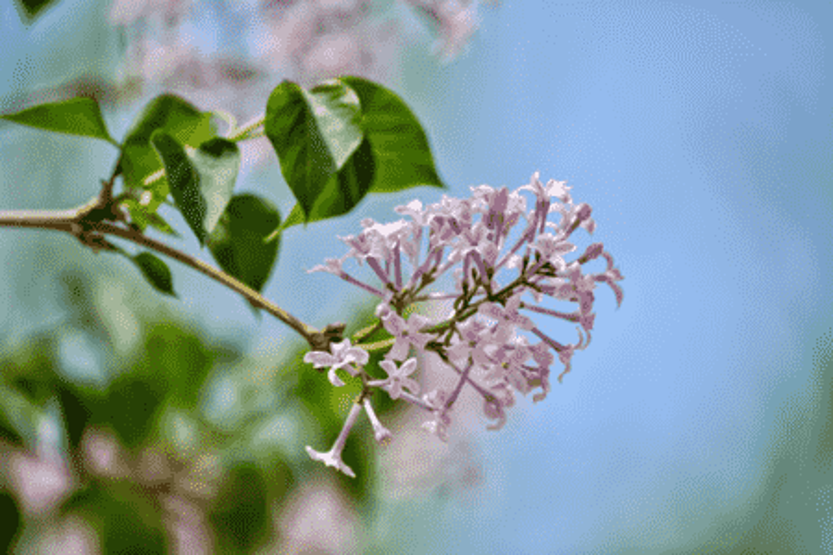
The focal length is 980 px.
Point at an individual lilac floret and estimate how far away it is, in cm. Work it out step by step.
Location: (339, 444)
Edges: (328, 465), (358, 406)
Span in pixels = √((358 − 328)² + (465 − 406)²) = 66 px
True span ≈ 1.4 cm
Distance = focal length × true span / span in pixels = 980 × 1.4 / 66 = 20.8 cm
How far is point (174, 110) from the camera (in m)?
0.238
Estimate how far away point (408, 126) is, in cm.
21.6
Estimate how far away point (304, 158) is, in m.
0.199
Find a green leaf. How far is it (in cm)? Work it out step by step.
Location: (313, 135)
Edges: (306, 217), (319, 86)
Span in pixels = √((319 − 306)² + (217 − 86)²) = 132 px
True span ≈ 2.7 cm
Distance = focal length × true span / span in pixels = 980 × 2.7 / 132 = 20.0 cm
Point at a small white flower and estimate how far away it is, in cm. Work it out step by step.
Location: (337, 359)
Edges: (304, 361), (369, 356)
Span in pixels = √((369 − 304)² + (361 − 356)²) = 65 px
True span ≈ 1.3 cm
Distance = focal length × true span / span in pixels = 980 × 1.3 / 65 = 19.6 cm
